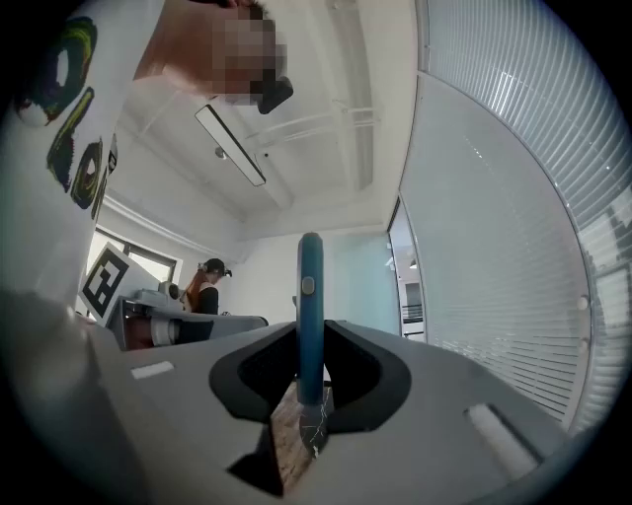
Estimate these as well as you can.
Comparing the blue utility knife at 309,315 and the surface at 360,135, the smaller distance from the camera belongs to the blue utility knife at 309,315.
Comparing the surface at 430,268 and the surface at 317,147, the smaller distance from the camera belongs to the surface at 430,268.
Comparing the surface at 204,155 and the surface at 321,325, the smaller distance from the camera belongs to the surface at 321,325.
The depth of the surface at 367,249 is 232 cm.
